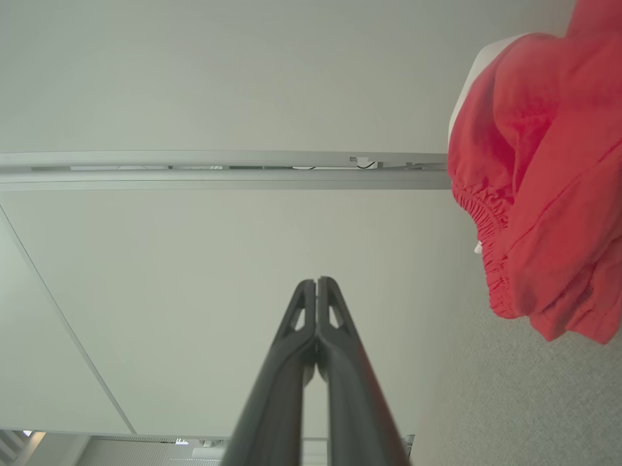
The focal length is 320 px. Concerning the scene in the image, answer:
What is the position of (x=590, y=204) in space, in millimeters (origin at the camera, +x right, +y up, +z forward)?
(118, 12, 131)

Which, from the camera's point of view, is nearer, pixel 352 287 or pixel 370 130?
pixel 370 130

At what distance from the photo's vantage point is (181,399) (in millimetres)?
1058

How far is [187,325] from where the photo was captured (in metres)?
0.871

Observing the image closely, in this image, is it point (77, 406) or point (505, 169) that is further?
point (77, 406)

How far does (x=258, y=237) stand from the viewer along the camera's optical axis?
2.361 feet

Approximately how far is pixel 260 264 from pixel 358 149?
340mm

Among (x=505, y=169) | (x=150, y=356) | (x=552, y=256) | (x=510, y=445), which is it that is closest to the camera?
(x=552, y=256)

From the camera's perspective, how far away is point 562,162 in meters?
0.144

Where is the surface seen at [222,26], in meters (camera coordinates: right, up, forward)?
(-0.143, 0.335, 0.540)

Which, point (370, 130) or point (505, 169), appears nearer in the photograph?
point (505, 169)

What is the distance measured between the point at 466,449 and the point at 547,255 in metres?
0.340

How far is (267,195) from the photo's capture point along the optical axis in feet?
2.205

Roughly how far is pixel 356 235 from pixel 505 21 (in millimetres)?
440

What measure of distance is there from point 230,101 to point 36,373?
44.36 inches

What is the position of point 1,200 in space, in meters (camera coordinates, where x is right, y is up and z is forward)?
(-0.681, 0.071, 0.693)

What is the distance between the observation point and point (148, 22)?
53.6cm

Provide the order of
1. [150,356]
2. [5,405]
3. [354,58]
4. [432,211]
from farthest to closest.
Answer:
[5,405] > [150,356] > [432,211] > [354,58]

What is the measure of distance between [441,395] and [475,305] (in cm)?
17.2

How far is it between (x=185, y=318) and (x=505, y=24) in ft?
3.027

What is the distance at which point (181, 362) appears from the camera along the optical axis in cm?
95.3

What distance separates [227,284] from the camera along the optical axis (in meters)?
0.789

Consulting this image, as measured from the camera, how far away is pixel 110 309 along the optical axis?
0.849m
